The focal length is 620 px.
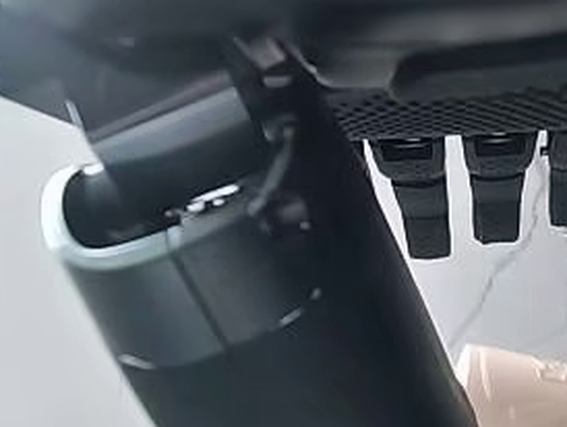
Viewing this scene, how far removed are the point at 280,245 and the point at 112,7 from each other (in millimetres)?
24

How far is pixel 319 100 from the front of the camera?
64 mm

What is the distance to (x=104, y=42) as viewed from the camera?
60 millimetres

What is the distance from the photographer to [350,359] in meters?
0.064

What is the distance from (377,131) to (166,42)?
44 millimetres

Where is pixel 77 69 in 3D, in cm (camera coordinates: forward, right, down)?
(6.2, -1.8, -1.2)

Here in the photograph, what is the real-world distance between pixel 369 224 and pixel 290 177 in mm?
10

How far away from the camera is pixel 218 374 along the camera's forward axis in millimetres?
64

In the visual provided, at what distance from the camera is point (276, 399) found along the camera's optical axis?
0.064m

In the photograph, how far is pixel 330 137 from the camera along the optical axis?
6.4 centimetres

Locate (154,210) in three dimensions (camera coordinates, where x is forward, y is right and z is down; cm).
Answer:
(6.5, -1.2, 0.0)

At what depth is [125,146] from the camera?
0.209 feet

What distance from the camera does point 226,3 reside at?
0.179 ft

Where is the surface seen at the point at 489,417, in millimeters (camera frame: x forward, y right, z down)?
(190, 66, 67)

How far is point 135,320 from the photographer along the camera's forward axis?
6.4 centimetres

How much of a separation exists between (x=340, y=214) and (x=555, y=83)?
0.025 metres

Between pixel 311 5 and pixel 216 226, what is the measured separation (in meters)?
0.021
